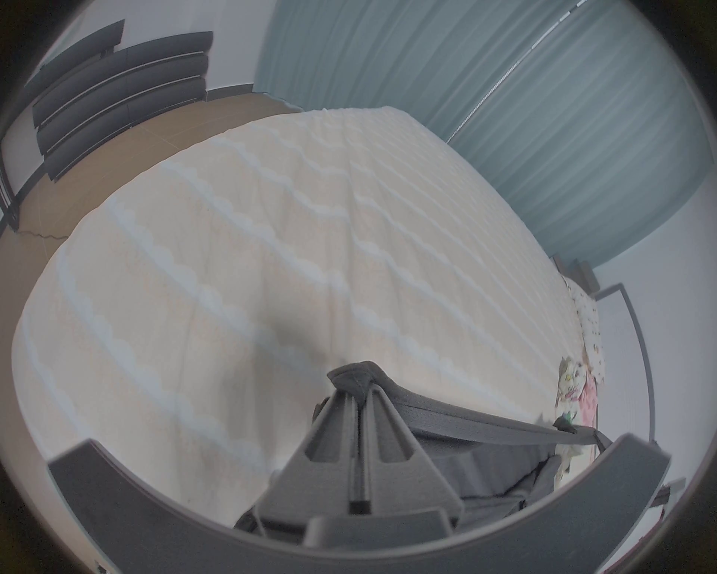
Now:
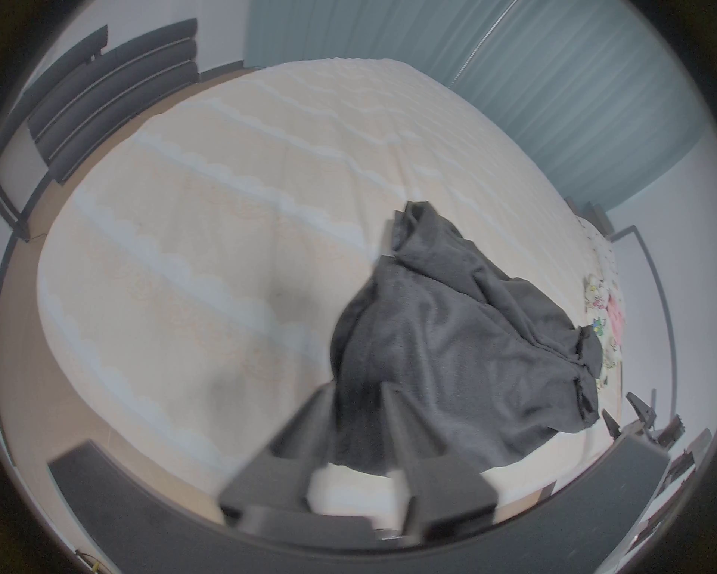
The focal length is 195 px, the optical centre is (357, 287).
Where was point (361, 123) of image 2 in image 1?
[304, 244]
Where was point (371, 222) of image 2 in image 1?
[275, 434]
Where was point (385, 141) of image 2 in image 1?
[329, 278]
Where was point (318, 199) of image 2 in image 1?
[218, 409]
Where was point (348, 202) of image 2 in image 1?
[251, 410]
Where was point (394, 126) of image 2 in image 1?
[351, 238]
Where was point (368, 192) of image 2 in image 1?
[279, 389]
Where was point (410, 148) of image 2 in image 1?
[364, 280]
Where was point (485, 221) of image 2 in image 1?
[440, 374]
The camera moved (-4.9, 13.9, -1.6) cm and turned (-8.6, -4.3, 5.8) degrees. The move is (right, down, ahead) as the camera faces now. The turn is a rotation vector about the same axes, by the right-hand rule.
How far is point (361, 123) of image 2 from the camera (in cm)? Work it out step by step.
In image 1: (304, 244)
Lens distortion: too large to triangulate
Depth: about 19.7 cm
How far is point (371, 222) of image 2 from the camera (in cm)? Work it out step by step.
In image 1: (275, 434)
Lens distortion: too large to triangulate
Depth: about 14.4 cm
